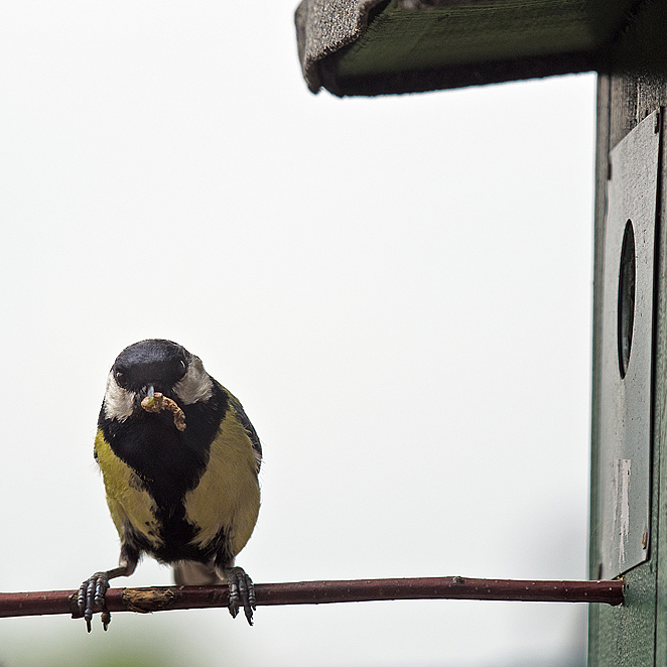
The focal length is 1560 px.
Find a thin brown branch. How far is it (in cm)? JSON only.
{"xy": [283, 596], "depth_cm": 37.5}
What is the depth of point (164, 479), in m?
0.424
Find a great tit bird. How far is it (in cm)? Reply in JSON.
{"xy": [176, 473], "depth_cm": 42.4}
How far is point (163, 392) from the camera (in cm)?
41.9
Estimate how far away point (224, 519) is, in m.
0.442
